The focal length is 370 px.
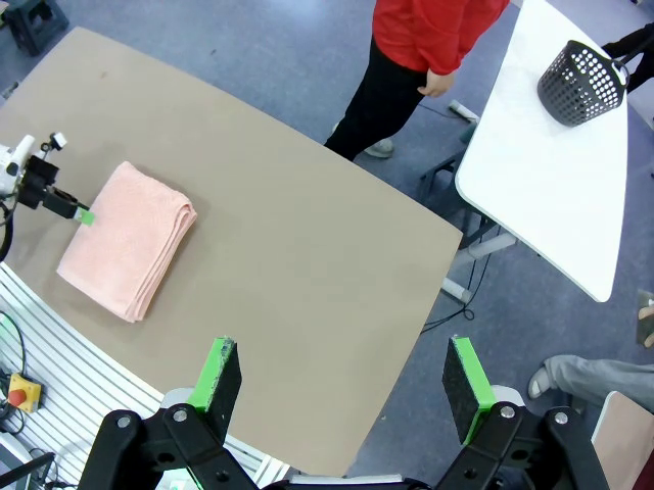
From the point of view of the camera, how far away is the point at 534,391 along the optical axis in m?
1.604

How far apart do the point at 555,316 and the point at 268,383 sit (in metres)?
1.780

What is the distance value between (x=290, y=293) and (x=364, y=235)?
190 millimetres

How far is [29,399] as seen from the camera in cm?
61.7

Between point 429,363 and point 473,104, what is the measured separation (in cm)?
153.7

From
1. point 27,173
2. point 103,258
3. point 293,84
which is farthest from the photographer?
point 293,84

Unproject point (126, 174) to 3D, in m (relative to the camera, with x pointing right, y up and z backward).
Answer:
(-0.391, 0.151, -0.635)

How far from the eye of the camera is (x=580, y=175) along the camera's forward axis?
36.83 inches

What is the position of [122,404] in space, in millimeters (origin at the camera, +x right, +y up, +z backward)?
(-477, -355, -716)

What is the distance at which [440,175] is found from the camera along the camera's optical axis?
1805 millimetres

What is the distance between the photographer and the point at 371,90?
39.60 inches

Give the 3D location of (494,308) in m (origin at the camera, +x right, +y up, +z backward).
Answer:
(0.836, -0.286, -1.720)

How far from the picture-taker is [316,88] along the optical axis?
1.812m

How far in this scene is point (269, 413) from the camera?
0.641 m

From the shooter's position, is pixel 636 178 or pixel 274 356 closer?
pixel 274 356

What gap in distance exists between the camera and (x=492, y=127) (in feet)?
2.932

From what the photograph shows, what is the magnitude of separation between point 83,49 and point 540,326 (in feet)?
7.464

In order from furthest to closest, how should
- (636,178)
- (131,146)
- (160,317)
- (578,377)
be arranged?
(636,178) → (578,377) → (131,146) → (160,317)

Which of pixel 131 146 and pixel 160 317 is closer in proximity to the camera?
pixel 160 317

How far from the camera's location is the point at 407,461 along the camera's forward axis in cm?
149.9

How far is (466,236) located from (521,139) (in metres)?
0.839

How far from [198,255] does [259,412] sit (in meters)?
0.320

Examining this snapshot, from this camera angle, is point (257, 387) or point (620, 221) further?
point (620, 221)
